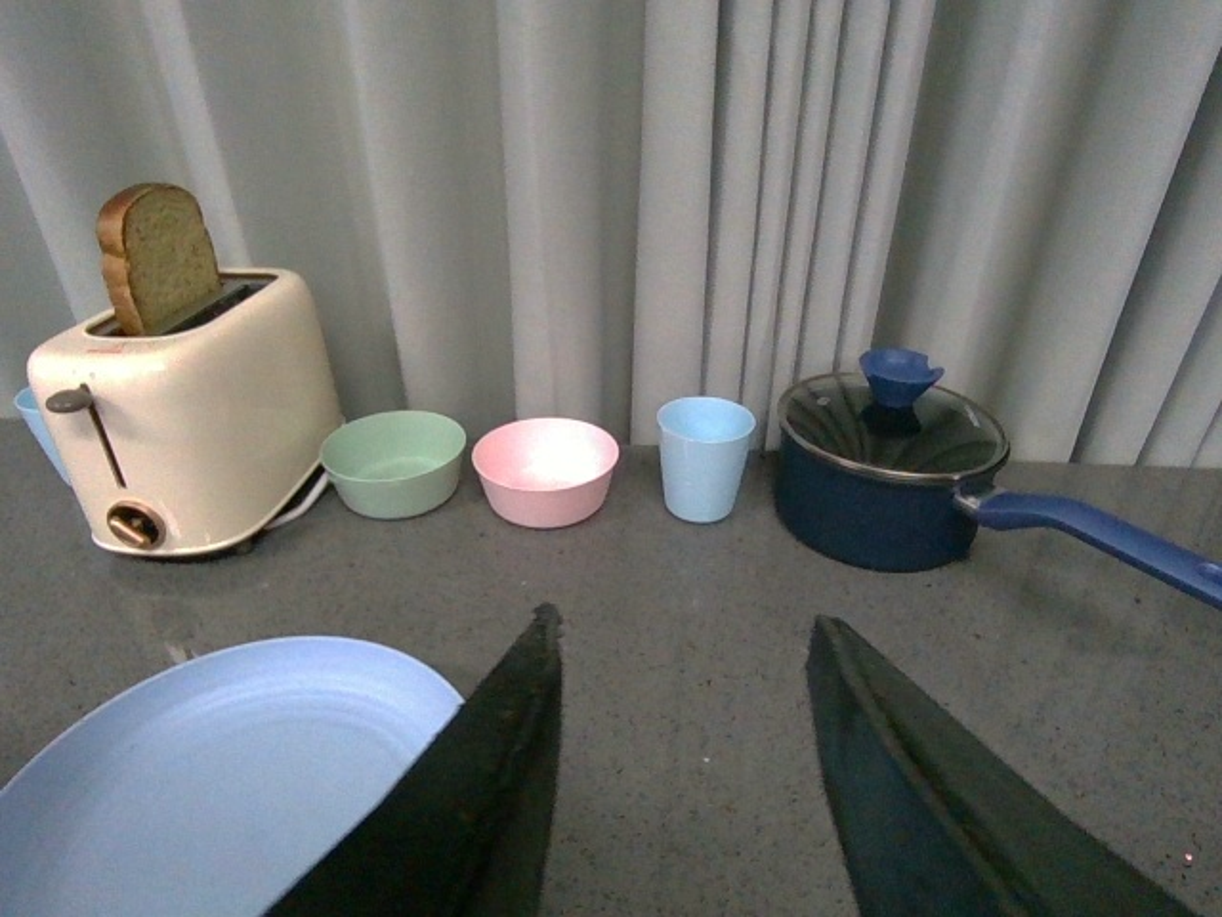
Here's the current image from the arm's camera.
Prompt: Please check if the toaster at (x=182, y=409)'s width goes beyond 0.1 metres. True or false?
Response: True.

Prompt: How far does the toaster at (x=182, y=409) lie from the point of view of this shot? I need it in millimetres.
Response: 498 millimetres.

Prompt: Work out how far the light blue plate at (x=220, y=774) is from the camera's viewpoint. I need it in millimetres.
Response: 385 millimetres.

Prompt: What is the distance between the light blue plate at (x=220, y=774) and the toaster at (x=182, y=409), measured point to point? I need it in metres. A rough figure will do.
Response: 0.24 metres.

